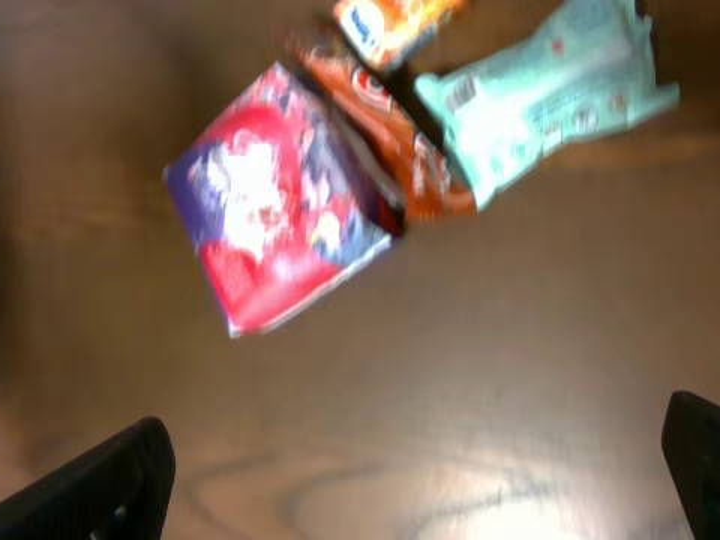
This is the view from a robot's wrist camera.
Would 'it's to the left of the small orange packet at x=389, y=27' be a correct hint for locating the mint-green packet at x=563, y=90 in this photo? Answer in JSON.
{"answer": "no"}
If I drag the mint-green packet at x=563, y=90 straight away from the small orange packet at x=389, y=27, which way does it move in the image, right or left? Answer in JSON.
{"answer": "right"}
